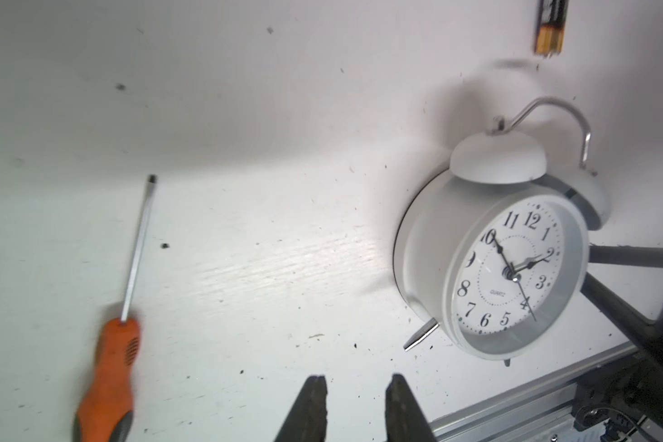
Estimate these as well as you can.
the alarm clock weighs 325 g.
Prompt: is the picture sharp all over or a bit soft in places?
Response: a bit soft in places

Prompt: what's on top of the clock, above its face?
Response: two bells and a metal handle

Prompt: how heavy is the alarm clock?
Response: 325 g

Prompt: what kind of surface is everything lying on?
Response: it's a white surface with small dark specks and marks on it.

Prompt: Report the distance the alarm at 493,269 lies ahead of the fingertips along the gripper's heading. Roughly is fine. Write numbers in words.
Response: Ten centimetres.

